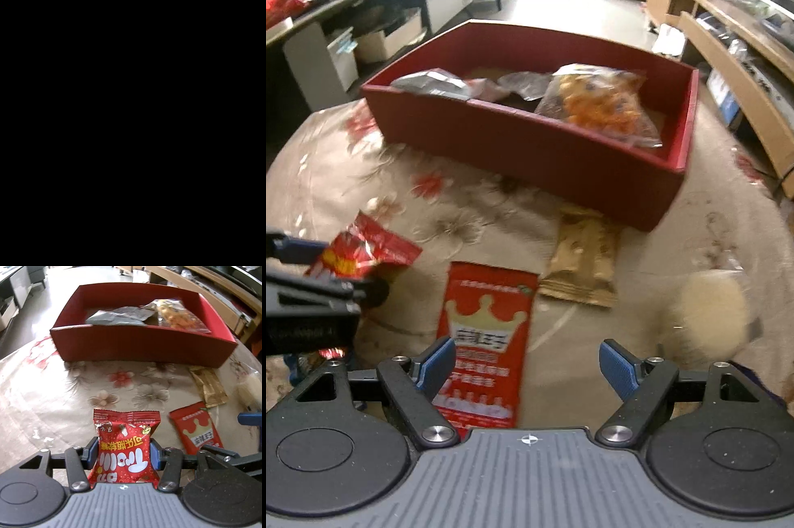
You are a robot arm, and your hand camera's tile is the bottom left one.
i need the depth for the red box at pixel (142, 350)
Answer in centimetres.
20.9 cm

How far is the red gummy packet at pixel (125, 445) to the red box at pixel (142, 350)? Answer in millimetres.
136 mm

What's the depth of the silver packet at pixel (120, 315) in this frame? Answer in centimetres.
16.8 cm

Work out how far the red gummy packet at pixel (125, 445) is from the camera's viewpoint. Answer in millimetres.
135 mm

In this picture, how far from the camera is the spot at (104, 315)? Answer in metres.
0.163 m

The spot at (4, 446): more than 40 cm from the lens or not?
no

